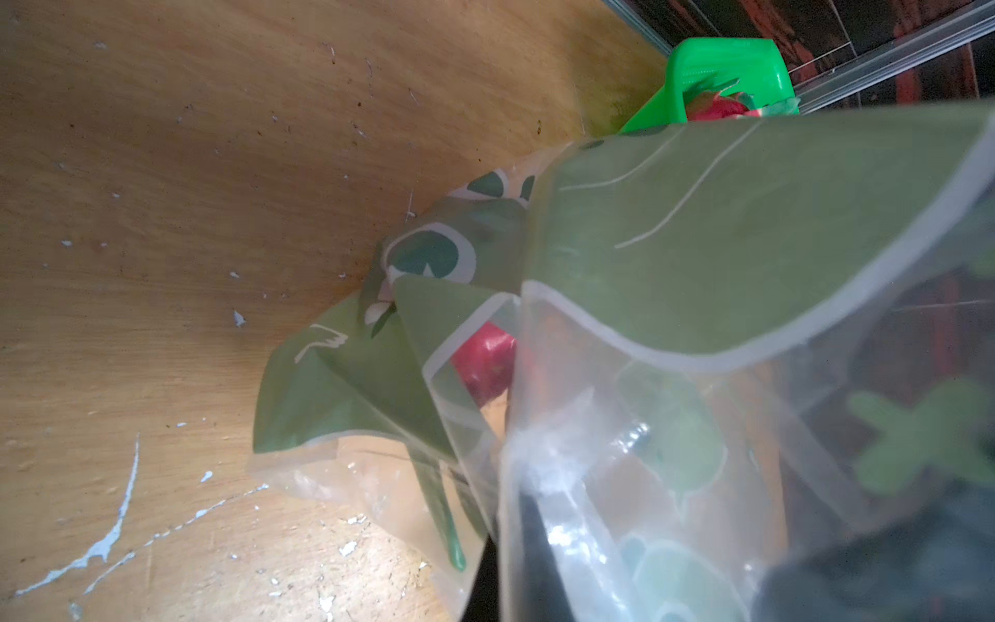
Prompt: What's the distance to the green basket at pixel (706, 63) from the camera position? I need it in inches.
Response: about 13.5 in

Prompt: The green basket, left of the hand or right of it?
Response: right

Prompt: To have my jaws aim straight at the green basket, which way in my camera view: up or down?
Response: up

